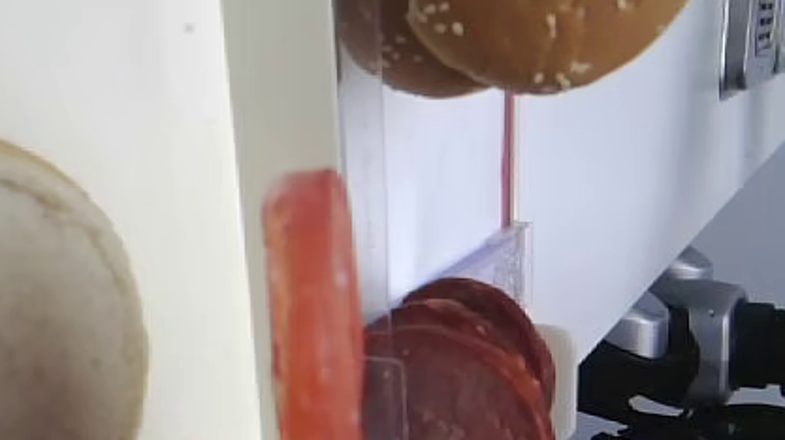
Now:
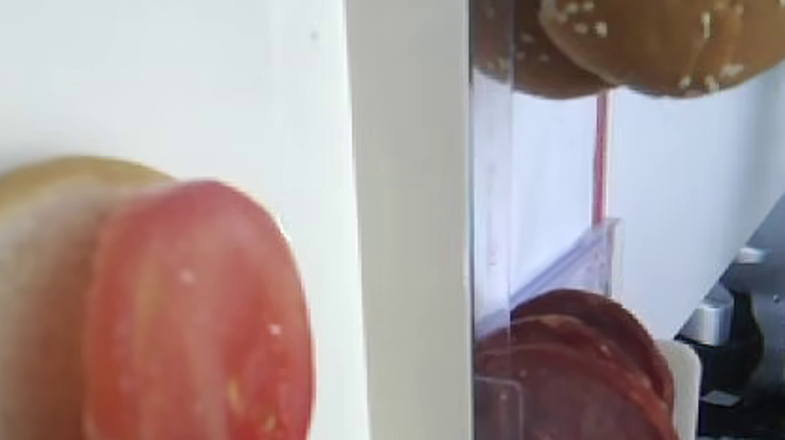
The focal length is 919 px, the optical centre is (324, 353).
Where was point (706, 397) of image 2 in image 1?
[647, 407]
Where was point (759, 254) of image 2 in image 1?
[697, 272]
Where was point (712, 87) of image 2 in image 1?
[564, 84]
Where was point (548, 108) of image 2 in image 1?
[449, 111]
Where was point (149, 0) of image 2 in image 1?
out of view
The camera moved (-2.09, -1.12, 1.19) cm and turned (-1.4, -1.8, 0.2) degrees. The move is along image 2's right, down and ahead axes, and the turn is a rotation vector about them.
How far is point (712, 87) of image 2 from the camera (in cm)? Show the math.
Match in image 1: (564, 84)
Lens distortion: small
Without the rotation = (564, 84) rotated by (1.4, 1.8, -0.2) degrees = (596, 56)
Disparity in x = 596 - 712 = -116 px
Pixels from centre = 596 - 324 = 272 px
Depth = (focal length · move right - pixels from centre · move ahead) / disparity = (919 · (-2.09) - 272 · 1.19) / (-116) = (-1920.71 - 323.68) / (-116) = -2244.39 / (-116) = 19.3 cm
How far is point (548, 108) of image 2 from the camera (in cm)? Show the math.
Match in image 1: (449, 111)
Lens distortion: small
Without the rotation = (449, 111) rotated by (1.4, 1.8, -0.2) degrees = (479, 85)
Disparity in x = 479 - 548 = -69 px
Pixels from centre = 479 - 324 = 155 px
Depth = (focal length · move right - pixels from centre · move ahead) / disparity = (919 · (-2.09) - 155 · 1.19) / (-69) = (-1920.71 - 184.45) / (-69) = -2105.16 / (-69) = 30.5 cm
